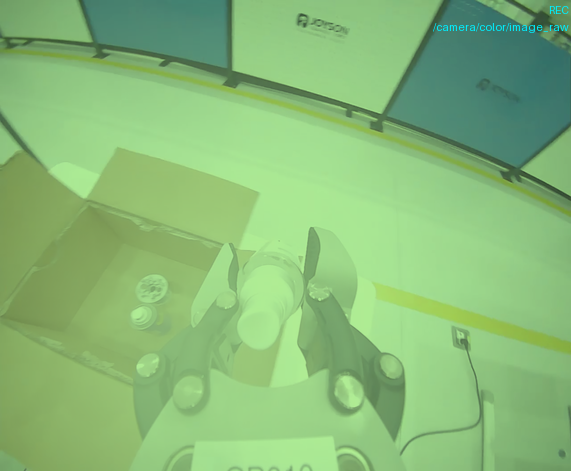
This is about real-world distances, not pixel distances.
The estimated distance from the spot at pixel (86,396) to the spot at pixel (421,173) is 7.3 feet.
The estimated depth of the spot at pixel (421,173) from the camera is 5.8 feet.
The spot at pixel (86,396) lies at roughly 0.8 feet from the camera.
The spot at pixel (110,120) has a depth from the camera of 5.2 feet.
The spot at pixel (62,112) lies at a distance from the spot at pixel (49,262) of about 6.9 feet.
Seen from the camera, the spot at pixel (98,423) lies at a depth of 0.8 feet.
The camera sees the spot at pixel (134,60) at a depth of 6.8 feet.
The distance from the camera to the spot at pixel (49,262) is 1.1 feet.
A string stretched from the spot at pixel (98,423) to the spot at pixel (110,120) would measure 6.9 feet.
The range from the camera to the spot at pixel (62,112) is 5.2 feet.
